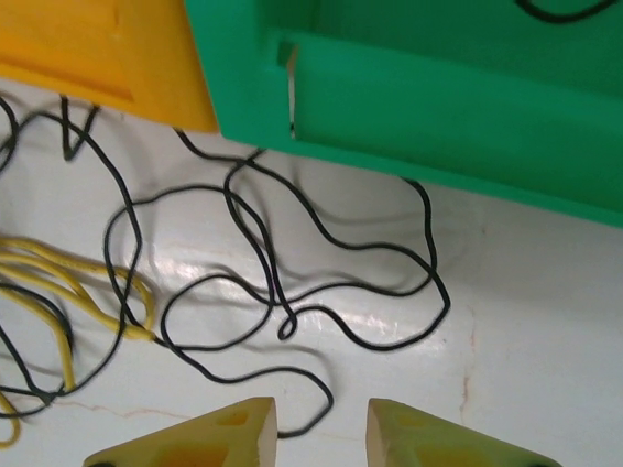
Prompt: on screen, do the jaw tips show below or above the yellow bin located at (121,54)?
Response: below

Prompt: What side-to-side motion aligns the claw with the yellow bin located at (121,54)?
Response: left by 0.037 meters

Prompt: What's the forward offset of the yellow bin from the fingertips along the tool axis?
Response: roughly 0.017 meters

